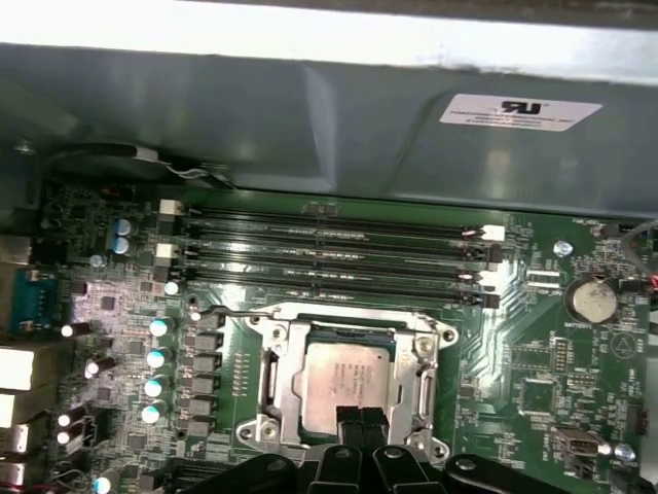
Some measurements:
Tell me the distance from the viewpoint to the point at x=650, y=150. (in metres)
Approximately 0.106 metres.
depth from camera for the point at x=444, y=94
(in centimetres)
Approximately 8.4 centimetres.
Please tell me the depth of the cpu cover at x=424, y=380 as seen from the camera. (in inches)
Approximately 7.5 inches.
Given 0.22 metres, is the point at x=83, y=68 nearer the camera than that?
Yes.
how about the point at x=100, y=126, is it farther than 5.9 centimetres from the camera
Yes.
